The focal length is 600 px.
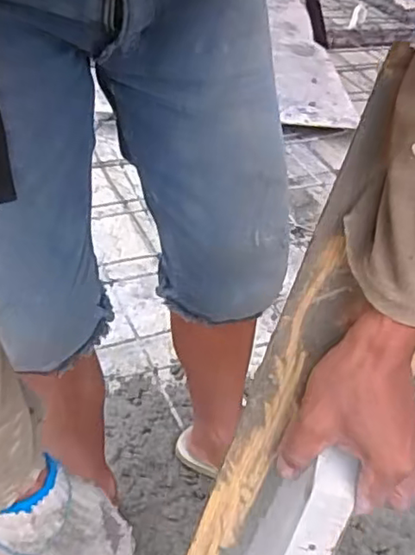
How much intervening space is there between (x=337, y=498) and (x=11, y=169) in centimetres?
36.6

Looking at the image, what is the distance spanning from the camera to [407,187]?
0.354 metres

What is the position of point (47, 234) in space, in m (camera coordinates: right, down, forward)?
(-0.149, -0.039, 0.561)

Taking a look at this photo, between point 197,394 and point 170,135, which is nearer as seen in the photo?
point 170,135

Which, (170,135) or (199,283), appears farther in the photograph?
(199,283)

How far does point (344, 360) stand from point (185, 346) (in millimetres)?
502

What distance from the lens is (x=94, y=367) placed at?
746 mm

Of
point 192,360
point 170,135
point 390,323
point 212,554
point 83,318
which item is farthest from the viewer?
point 192,360

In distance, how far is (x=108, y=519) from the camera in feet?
1.378

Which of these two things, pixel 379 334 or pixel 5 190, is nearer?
pixel 379 334

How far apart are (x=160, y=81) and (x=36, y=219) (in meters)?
0.165

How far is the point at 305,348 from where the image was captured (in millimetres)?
426

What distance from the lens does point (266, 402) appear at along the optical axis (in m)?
0.429

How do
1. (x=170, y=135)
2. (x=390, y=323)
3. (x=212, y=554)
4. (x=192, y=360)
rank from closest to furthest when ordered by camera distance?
1. (x=390, y=323)
2. (x=212, y=554)
3. (x=170, y=135)
4. (x=192, y=360)

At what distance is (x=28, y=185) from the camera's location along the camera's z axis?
0.529 metres

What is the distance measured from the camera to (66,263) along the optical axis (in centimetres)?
59.7

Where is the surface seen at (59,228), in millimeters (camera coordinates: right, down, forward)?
(-142, -46, 575)

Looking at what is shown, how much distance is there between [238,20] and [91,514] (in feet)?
1.393

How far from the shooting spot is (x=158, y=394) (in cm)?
122.2

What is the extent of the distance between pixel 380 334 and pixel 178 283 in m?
0.390

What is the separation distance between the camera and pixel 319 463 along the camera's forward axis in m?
0.394

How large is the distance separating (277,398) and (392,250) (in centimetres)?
13.8

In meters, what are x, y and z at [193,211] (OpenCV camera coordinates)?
(-0.014, -0.069, 0.634)
